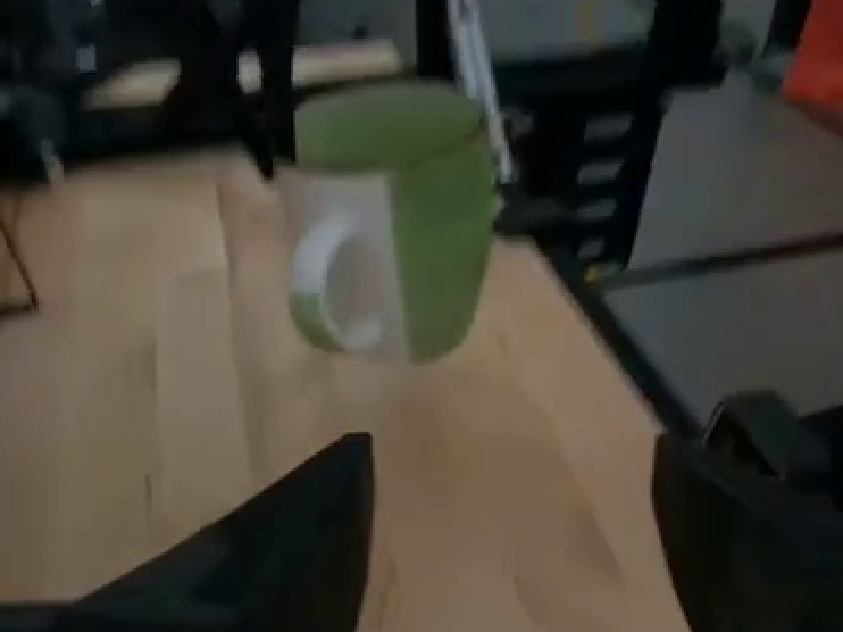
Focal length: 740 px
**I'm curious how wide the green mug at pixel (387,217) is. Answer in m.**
It measures about 0.086m.

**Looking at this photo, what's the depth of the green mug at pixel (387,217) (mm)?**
Approximately 271mm.

